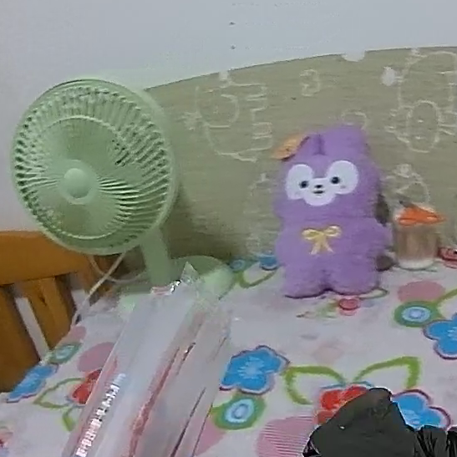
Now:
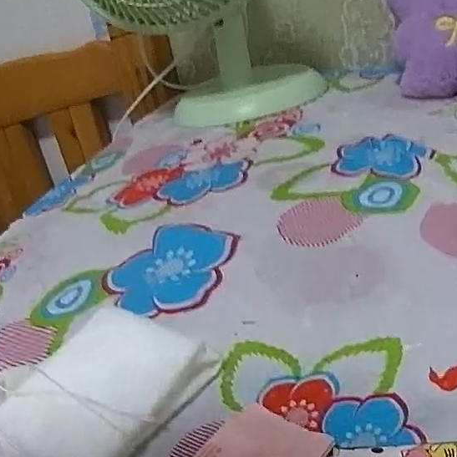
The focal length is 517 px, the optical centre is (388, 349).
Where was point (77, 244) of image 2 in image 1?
[47, 436]
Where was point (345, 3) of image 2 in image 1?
[247, 200]
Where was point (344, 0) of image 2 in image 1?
[246, 198]
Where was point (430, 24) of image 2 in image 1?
[299, 235]
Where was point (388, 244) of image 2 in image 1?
out of view
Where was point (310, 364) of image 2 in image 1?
out of view
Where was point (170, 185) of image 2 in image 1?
hidden
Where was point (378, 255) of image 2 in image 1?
out of view
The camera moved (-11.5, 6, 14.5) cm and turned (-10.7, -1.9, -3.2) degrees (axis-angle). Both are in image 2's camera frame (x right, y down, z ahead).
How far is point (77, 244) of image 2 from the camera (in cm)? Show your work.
In image 1: (47, 436)
Lens distortion: too large to triangulate
Depth ≈ 30.8 cm
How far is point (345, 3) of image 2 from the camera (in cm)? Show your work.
In image 1: (247, 200)
Lens distortion: too large to triangulate
Depth ≈ 51.5 cm
